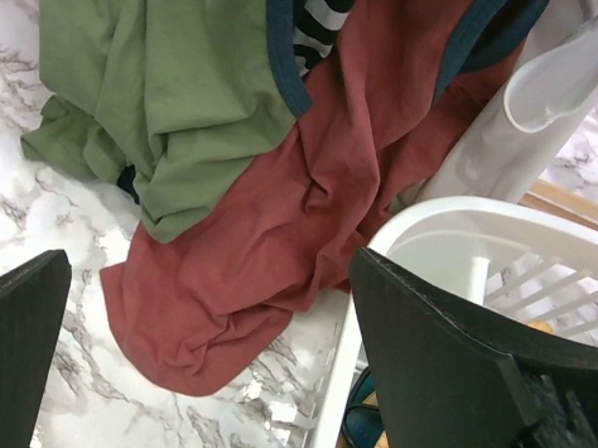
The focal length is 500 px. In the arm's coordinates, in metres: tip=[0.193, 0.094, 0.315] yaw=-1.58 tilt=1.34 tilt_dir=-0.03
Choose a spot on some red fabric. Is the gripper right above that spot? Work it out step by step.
Red fabric: pixel (197, 303)
Where the gripper would land: (193, 378)
Error right in the image ~ 0.002 m
Error up in the image ~ 0.060 m
Image right, in the arm's axes = (cos(yaw), sin(yaw)) = (cos(-1.58), sin(-1.58)) = (-0.009, -1.000)
Image up, in the arm's axes = (-sin(yaw), cos(yaw)) = (1.000, -0.009)
Move = error right * image right + error up * image up = 0.002 * (-0.009, -1.000) + 0.060 * (1.000, -0.009) = (0.060, -0.003) m
Target = tip + move = (0.193, 0.094) + (0.060, -0.003) = (0.253, 0.091) m
Distance to move = sqrt(0.060**2 + (-0.003)**2) = 0.060 m
Lined up (within 0.02 m)? 0.060 >= 0.02, so no
